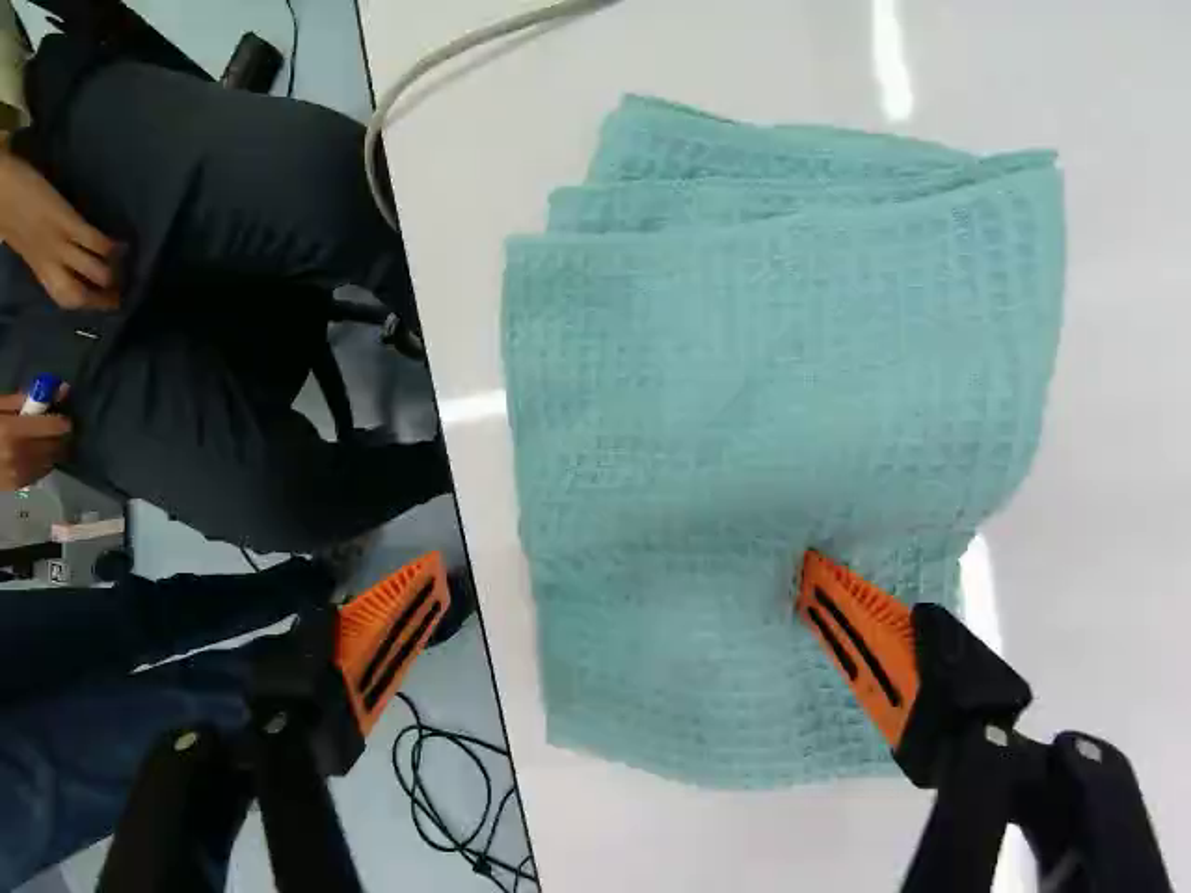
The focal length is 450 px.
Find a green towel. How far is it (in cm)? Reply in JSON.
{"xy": [784, 333], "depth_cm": 15.4}
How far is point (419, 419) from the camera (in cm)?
105.0
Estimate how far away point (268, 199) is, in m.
0.384
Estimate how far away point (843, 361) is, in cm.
15.0
